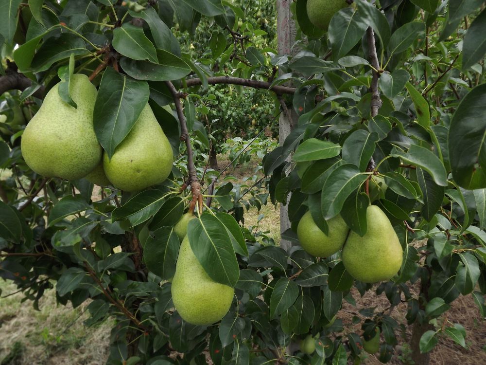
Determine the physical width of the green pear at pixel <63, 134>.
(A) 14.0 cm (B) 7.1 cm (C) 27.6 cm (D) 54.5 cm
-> B
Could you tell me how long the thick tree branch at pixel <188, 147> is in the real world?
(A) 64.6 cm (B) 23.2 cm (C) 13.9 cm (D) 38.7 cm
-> C
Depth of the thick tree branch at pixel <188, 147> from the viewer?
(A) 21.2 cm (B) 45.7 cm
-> B
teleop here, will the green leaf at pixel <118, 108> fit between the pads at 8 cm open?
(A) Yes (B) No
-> A
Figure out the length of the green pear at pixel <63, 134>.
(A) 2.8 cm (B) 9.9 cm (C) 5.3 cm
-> B
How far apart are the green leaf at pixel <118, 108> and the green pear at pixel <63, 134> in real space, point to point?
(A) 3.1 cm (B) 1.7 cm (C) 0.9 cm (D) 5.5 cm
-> D
